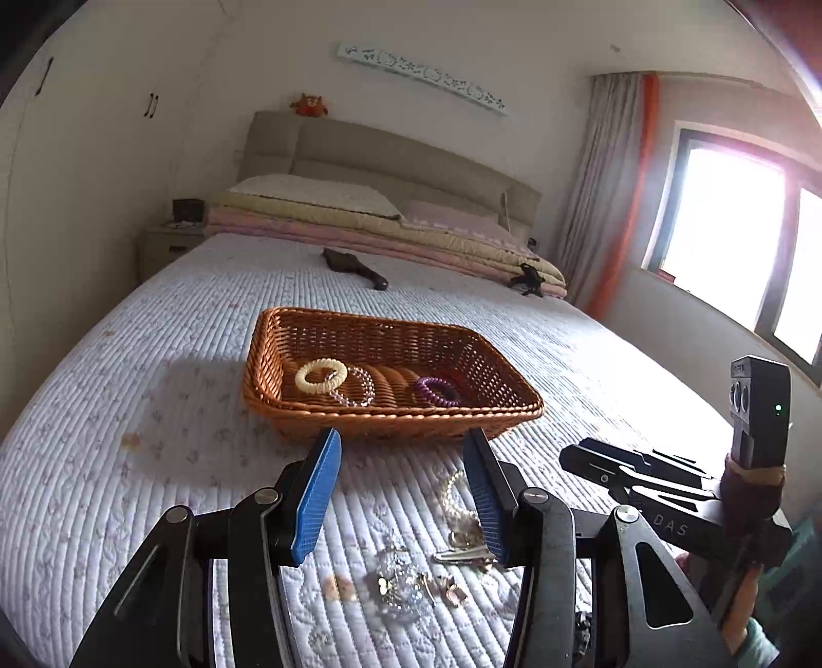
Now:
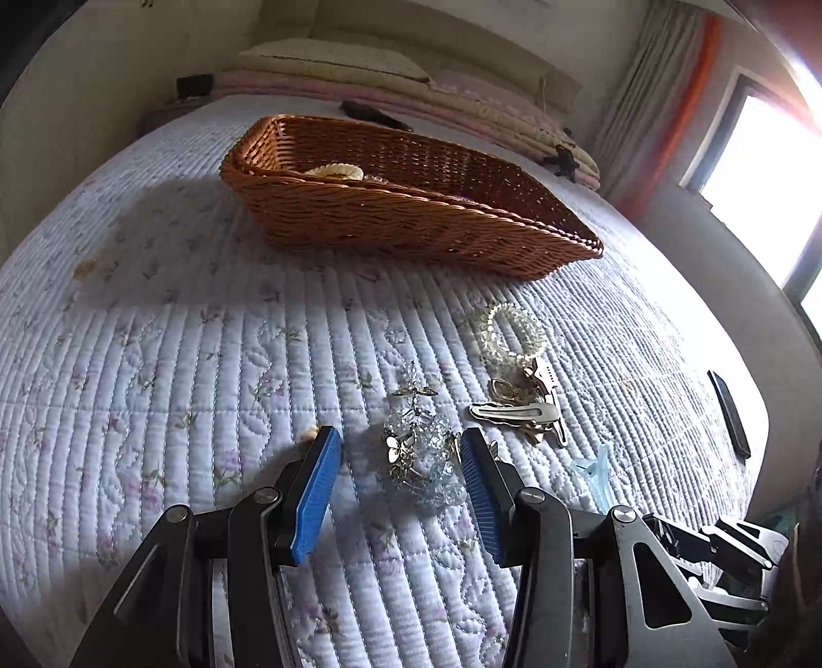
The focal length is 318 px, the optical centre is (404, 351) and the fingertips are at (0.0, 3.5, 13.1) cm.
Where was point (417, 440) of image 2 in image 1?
[398, 579]
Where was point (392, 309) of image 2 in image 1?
[377, 490]
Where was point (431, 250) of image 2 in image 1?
[403, 437]
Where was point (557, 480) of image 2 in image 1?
[504, 594]
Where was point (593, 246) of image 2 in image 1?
[533, 409]
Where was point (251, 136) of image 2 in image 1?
[259, 346]
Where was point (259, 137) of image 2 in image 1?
[264, 344]
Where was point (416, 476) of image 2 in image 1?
[399, 600]
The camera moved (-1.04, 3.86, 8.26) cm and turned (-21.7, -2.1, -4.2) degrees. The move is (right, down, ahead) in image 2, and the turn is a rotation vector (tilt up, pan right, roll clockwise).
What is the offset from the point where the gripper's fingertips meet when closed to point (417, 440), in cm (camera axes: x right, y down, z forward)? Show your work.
Same point in image 1: (398, 579)
Lens distortion: too large to triangulate
Depth by eye ~ 13.4 cm
Right of the camera = (x - centre x) * depth / focal length = (417 - 404) * 13.4 / 318 = 0.5 cm
Down from the camera = (y - centre y) * depth / focal length = (440 - 351) * 13.4 / 318 = 3.8 cm
From the fingertips = (right, down, depth) - fingertips = (0.5, 3.8, 13.4) - (0.0, 3.5, 13.1) = (0.5, 0.3, 0.3) cm
Between the fingers? yes
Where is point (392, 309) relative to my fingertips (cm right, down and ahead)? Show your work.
Same point in image 1: (377, 490)
Lens distortion: too large to triangulate
Depth by eye ~ 18.5 cm
Right of the camera = (x - centre x) * depth / focal length = (392 - 404) * 18.5 / 318 = -0.7 cm
Down from the camera = (y - centre y) * depth / focal length = (309 - 351) * 18.5 / 318 = -2.4 cm
From the fingertips = (right, down, depth) - fingertips = (-0.7, -2.4, 18.5) - (0.0, 3.5, 13.1) = (-0.7, -5.9, 5.4) cm
Between the fingers? no
